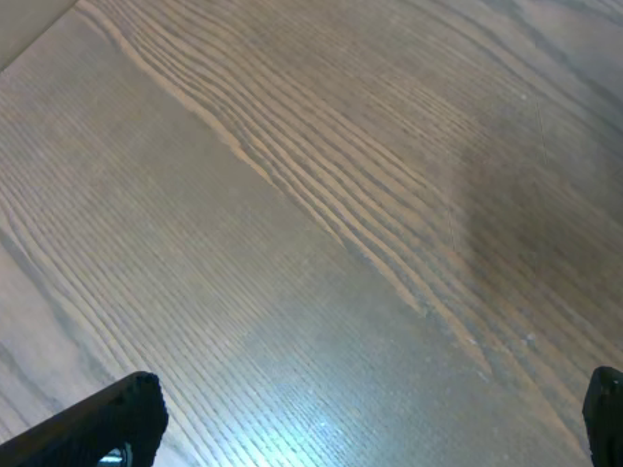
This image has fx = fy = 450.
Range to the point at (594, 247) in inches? approx. 11.5 inches
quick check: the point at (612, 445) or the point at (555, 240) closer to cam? the point at (612, 445)
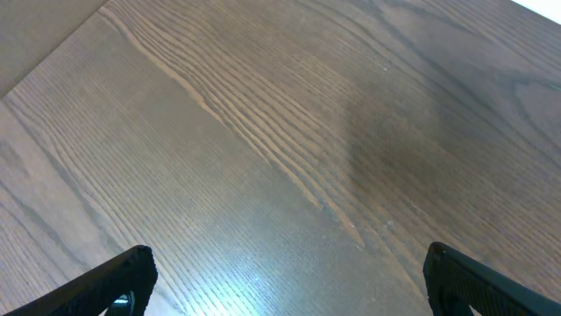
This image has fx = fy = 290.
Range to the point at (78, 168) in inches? approx. 14.5 inches
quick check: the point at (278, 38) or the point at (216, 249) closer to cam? the point at (216, 249)
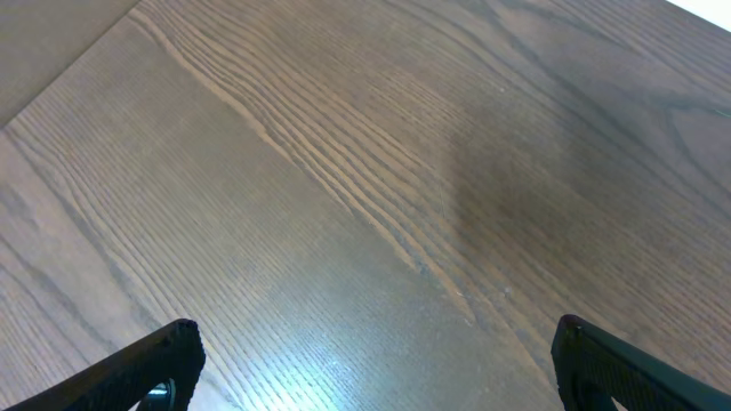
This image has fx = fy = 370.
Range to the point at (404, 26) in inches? approx. 14.9 inches
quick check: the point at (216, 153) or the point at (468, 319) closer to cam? the point at (468, 319)
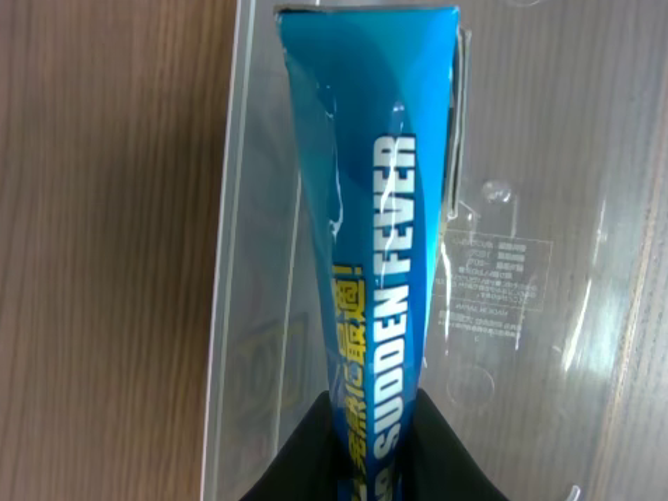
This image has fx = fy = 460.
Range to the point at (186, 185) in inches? approx. 9.2 inches
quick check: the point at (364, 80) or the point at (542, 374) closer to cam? the point at (364, 80)
